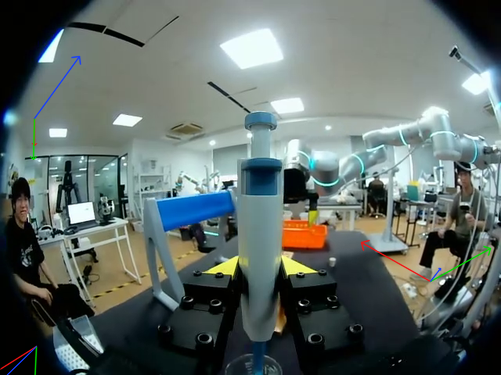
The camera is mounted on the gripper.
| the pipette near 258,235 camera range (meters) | 0.08 |
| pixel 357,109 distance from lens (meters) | 2.94 |
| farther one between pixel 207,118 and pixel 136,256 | pixel 207,118 |
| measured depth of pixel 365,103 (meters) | 2.55 |
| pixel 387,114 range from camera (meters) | 2.81 |
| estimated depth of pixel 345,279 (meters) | 0.40 |
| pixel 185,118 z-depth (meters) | 3.23 |
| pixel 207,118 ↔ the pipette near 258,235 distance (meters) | 4.01 |
